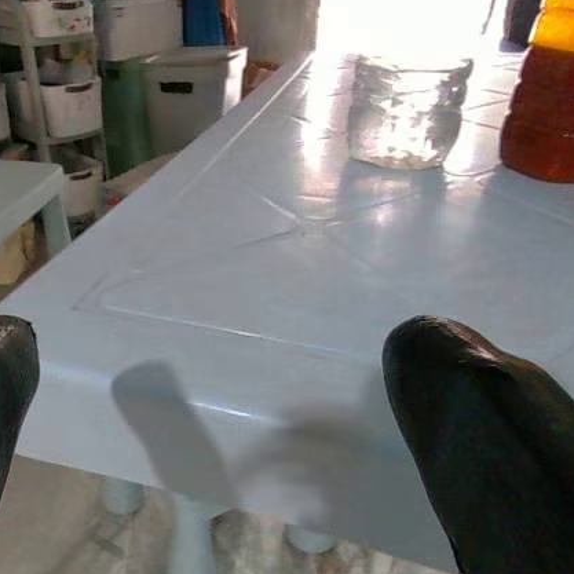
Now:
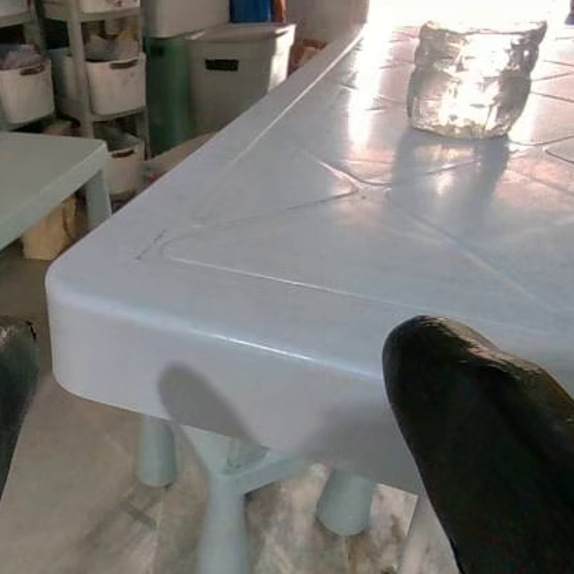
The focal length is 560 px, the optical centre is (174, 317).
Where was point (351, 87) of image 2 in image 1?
[296, 117]
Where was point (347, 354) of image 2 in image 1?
[280, 409]
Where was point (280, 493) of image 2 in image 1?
[248, 514]
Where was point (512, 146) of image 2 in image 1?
[448, 177]
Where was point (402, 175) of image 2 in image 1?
[342, 210]
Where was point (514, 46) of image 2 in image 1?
[443, 82]
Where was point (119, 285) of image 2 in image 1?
[51, 340]
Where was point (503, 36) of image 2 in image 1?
[432, 73]
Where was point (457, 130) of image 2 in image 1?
[395, 161]
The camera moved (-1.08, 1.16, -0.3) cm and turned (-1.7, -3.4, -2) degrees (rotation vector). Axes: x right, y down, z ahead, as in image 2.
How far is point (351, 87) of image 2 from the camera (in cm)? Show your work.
In image 1: (296, 117)
Lens distortion: small
Without the rotation = (296, 117) rotated by (1.7, 3.4, 2) degrees = (340, 100)
Shift in y = 100 - 87 = 13 px
Pixels from centre = 100 - 317 = -217 px
Depth = (focal length · move down - pixels from centre · move ahead) / shift = (560 · 1.16 - (-217) · (-0.3)) / 13 = (649.6 - 65.1) / 13 = 584.5 / 13 = 45.0 cm
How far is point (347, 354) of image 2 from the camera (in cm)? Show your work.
In image 1: (280, 409)
Lens distortion: small
Without the rotation = (280, 409) rotated by (1.7, 3.4, 2) degrees = (311, 397)
Shift in y = 397 - 354 = 43 px
Pixels from centre = 397 - 317 = 80 px
Depth = (focal length · move down - pixels from centre · move ahead) / shift = (560 · 1.16 - 80 · (-0.3)) / 43 = (649.6 - (-24)) / 43 = 673.6 / 43 = 15.7 cm
